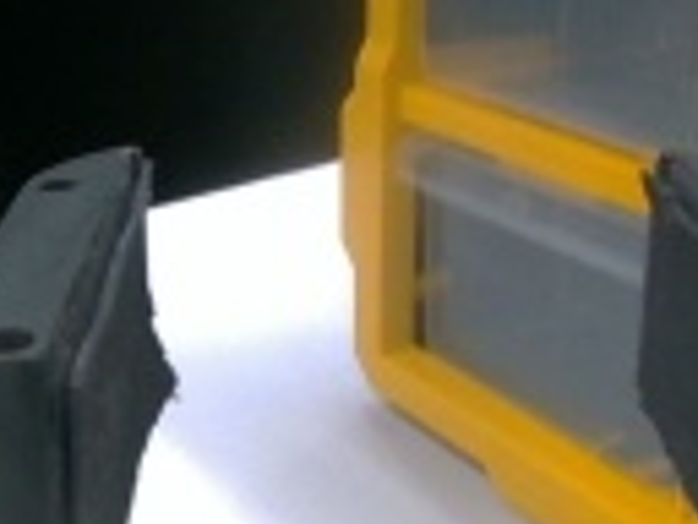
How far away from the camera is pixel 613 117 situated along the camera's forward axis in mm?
320

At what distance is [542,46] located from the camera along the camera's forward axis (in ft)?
1.102

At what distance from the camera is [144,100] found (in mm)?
1432

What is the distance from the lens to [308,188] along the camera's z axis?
2.112 feet

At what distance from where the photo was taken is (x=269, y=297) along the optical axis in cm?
51.2

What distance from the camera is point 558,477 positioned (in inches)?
13.85

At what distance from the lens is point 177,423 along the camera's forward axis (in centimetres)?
41.8

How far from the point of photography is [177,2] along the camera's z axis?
4.672 ft

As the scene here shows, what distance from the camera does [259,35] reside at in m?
1.501
